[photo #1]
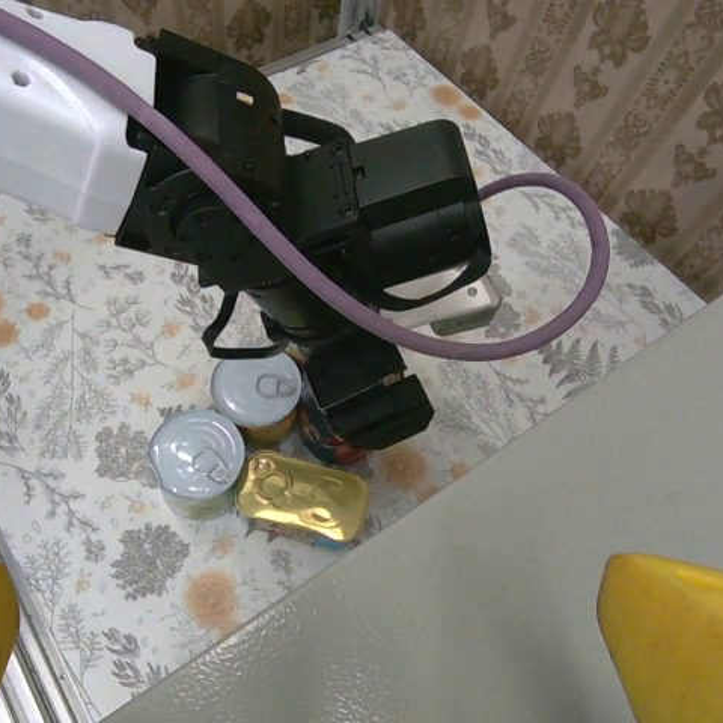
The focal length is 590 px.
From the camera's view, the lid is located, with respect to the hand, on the left.
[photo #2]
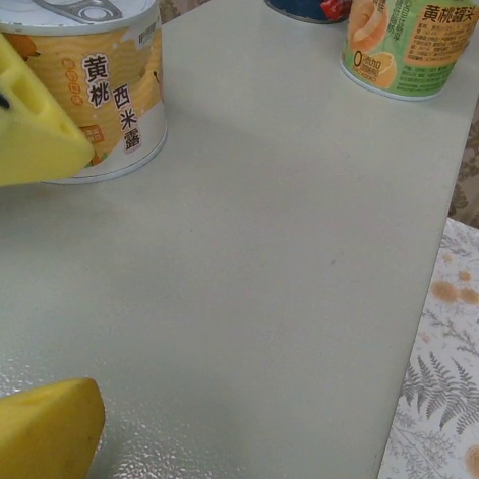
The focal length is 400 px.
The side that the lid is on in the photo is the left.
